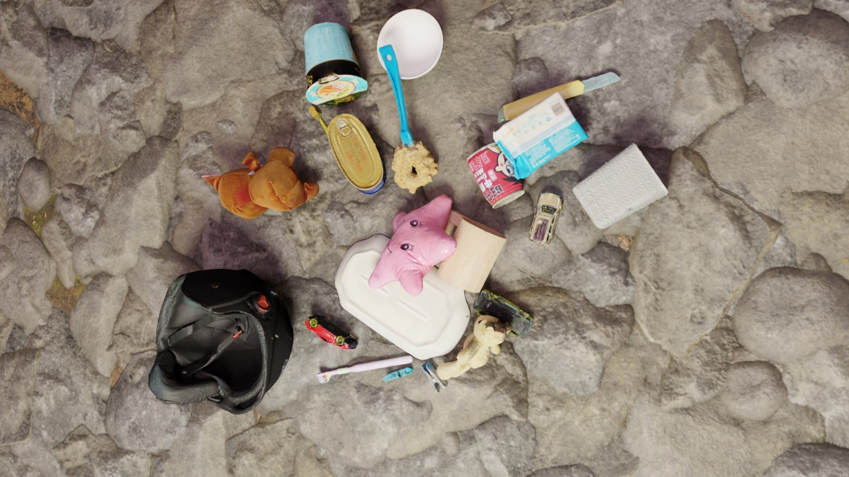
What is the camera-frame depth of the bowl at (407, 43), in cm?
105.9
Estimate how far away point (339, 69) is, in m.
1.038
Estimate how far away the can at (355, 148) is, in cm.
109.3
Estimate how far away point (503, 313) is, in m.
1.010
